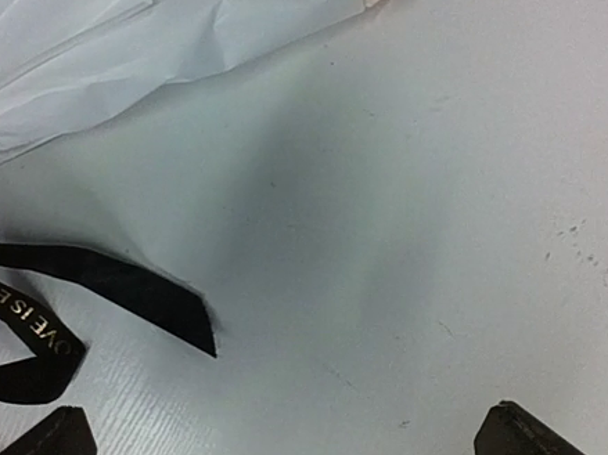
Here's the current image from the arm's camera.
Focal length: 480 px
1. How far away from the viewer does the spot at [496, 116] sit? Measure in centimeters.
The camera is 31.1 cm from the spot at [496, 116].
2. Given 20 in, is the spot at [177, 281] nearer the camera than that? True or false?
true
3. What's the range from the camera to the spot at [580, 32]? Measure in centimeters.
That's 34.9 cm.
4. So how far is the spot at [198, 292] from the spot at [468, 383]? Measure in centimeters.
Somewhere around 17.2 cm.
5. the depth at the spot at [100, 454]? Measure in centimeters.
Estimated at 22.8 cm.
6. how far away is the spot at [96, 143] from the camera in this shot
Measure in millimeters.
Around 256 mm.
